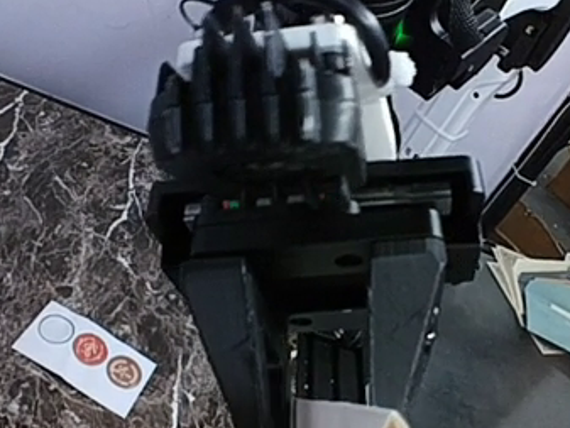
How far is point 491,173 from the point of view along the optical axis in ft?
2.749

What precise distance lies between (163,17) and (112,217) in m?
0.284

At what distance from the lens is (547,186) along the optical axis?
3560 mm

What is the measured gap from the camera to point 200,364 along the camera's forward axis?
0.527 meters

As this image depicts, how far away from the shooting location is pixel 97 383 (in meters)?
0.462

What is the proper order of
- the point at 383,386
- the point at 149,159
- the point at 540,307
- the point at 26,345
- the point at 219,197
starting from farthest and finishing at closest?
the point at 540,307
the point at 149,159
the point at 26,345
the point at 219,197
the point at 383,386

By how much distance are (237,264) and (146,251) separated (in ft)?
1.524

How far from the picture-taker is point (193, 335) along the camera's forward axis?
0.548 m

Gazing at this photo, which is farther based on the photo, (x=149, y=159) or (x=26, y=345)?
(x=149, y=159)

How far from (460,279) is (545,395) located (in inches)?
24.46

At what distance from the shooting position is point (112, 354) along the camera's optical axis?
0.489m

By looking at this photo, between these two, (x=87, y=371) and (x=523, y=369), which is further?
(x=523, y=369)

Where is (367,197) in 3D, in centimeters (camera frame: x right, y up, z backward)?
(2.4, 0.5, -16.7)

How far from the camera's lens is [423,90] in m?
0.260

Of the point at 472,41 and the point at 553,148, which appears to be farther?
the point at 553,148

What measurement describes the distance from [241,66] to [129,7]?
704mm

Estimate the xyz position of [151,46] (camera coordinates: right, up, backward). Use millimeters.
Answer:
(-183, 225, -752)

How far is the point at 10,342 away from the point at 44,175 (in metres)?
0.227

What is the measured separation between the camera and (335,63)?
0.096 meters

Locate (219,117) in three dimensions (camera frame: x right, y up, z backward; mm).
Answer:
(-11, 16, -95)

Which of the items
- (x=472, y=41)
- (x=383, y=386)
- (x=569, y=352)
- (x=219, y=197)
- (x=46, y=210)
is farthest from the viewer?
(x=569, y=352)

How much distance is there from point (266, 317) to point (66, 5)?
2.310 feet

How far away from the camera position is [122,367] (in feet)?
1.588
